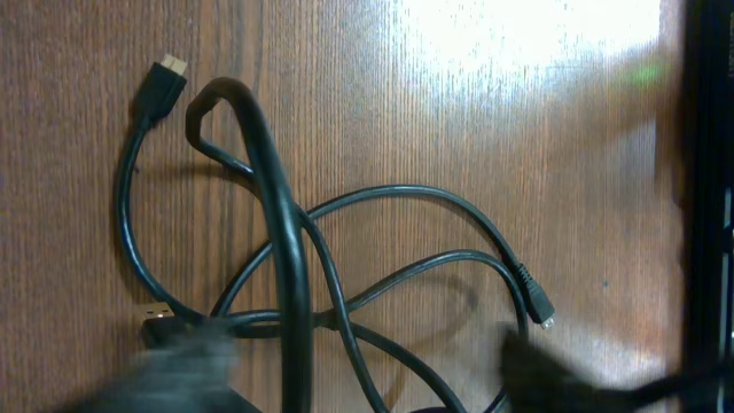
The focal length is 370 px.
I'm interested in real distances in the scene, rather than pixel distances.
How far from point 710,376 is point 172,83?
0.418 m

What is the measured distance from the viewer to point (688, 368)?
29.4cm

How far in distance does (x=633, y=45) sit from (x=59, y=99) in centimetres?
34.6

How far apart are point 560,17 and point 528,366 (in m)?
0.247

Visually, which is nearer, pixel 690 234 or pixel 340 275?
pixel 340 275

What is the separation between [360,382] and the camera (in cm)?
21.0

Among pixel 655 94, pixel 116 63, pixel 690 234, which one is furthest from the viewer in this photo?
pixel 690 234

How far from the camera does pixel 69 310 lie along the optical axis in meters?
0.166

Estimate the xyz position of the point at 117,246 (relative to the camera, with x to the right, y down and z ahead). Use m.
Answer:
(-0.115, 0.018, 0.170)

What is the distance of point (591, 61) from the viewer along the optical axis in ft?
0.821

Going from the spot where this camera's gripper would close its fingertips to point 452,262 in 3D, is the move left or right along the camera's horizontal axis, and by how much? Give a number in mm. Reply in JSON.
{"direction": "right", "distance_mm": 52}

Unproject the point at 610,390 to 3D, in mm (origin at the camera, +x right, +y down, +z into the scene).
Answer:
(180, 136, 272)

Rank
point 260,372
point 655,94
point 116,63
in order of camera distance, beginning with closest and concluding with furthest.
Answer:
1. point 116,63
2. point 260,372
3. point 655,94

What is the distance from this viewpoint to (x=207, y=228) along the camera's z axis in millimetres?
181

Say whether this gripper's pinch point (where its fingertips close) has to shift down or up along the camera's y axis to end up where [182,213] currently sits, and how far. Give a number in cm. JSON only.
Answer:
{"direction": "up", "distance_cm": 3.0}

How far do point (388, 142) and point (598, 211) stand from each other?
0.163 metres

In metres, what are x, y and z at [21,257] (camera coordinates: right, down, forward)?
(-0.150, 0.022, 0.159)

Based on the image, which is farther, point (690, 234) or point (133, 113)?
point (690, 234)

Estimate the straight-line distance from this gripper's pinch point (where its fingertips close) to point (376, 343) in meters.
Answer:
0.124

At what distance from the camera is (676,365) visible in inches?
11.53

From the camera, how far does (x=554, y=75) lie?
0.241m

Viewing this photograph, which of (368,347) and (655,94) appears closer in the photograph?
(368,347)

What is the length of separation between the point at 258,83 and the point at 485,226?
0.154 m

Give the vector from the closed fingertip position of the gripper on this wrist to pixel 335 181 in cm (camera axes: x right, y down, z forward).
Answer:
(-1.6, -4.7, 10.5)

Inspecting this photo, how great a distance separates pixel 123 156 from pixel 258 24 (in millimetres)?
90

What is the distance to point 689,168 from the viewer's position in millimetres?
287

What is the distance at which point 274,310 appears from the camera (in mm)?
193
